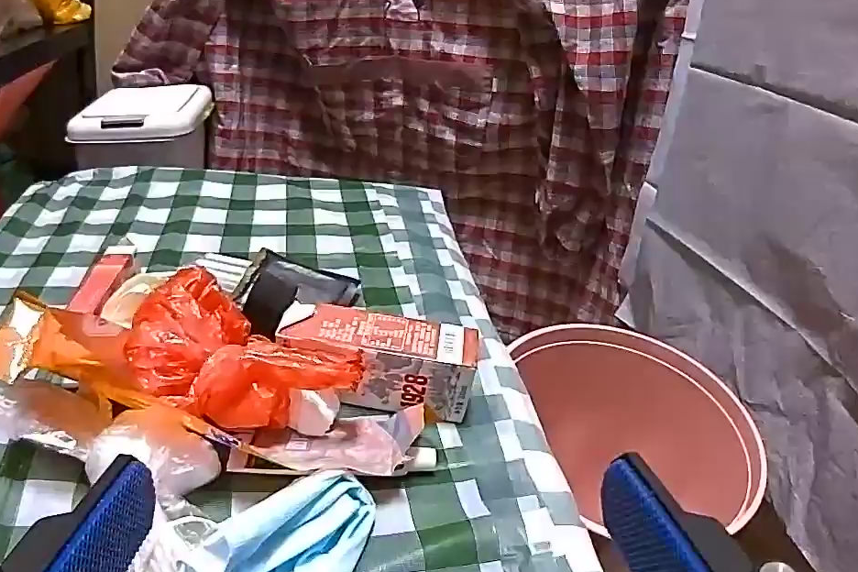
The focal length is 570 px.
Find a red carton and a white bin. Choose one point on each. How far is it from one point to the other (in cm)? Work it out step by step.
Red carton: at (412, 360), depth ≈ 32.3 cm
White bin: at (132, 125), depth ≈ 70.0 cm
Offset in the image plane ≈ 45.4 cm
Depth offset = 70.0 − 32.3 = 37.7 cm
Straight-line distance = √(offset in the image plane² + depth offset²) = √(45.4² + 37.7²) = 59.0 cm
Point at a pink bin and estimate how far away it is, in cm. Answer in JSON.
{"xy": [610, 390], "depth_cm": 52.4}
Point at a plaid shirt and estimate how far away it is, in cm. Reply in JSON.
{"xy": [468, 26], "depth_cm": 74.1}
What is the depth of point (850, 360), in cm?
32.8
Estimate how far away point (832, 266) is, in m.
0.351
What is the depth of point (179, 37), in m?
0.826
